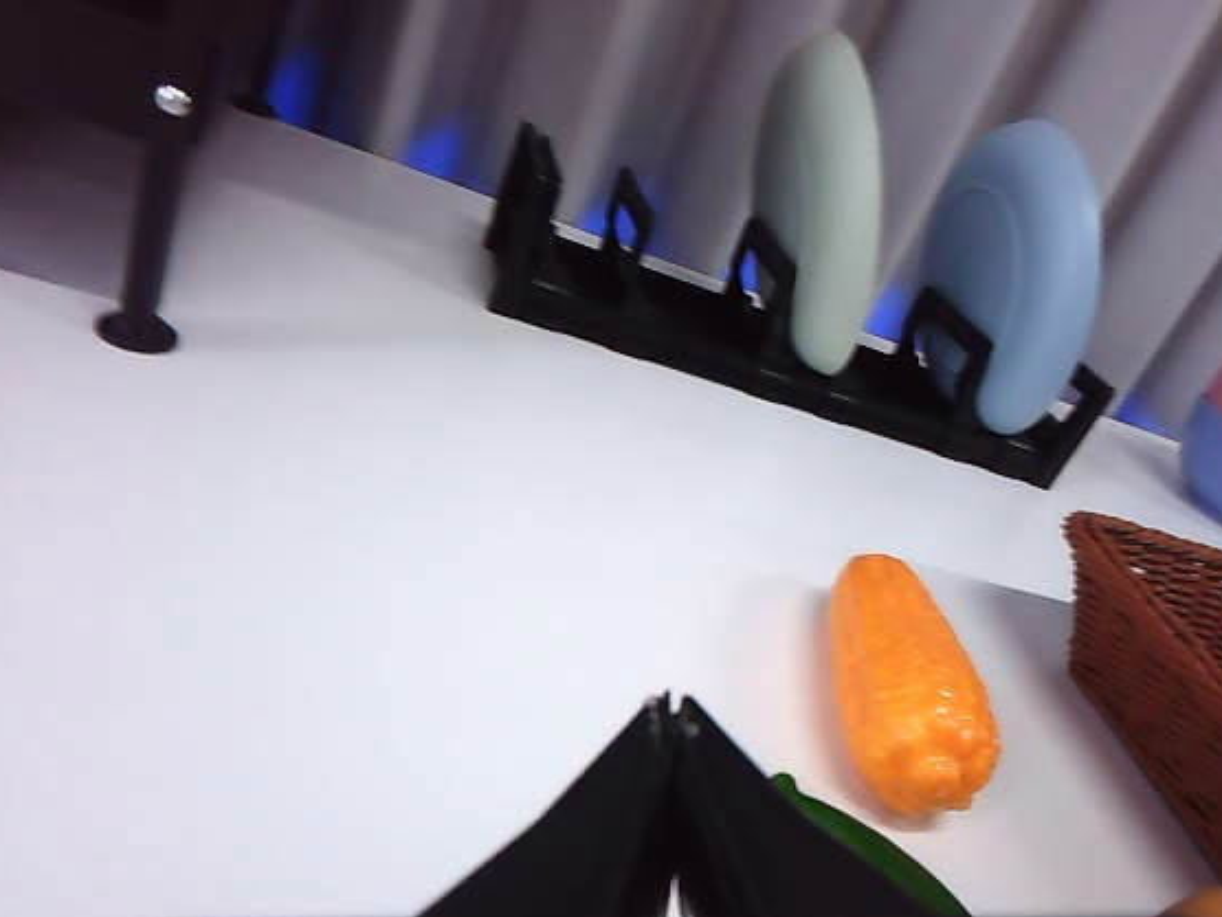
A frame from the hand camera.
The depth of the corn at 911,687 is 32.0 centimetres.
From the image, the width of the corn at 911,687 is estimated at 4.8 centimetres.
